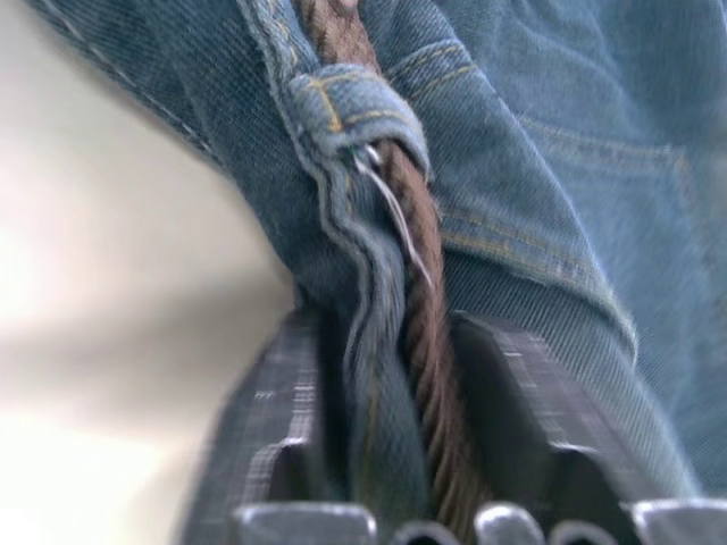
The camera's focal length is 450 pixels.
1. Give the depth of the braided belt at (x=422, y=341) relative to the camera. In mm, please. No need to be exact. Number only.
73
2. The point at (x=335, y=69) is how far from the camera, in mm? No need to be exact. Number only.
75
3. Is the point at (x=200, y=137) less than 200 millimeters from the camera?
Yes
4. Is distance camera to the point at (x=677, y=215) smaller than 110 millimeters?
No
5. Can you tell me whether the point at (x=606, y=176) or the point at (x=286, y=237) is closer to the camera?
point at (x=286, y=237)
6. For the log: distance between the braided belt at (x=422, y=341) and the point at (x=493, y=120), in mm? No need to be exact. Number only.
58
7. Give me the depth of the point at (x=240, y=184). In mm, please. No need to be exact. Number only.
86
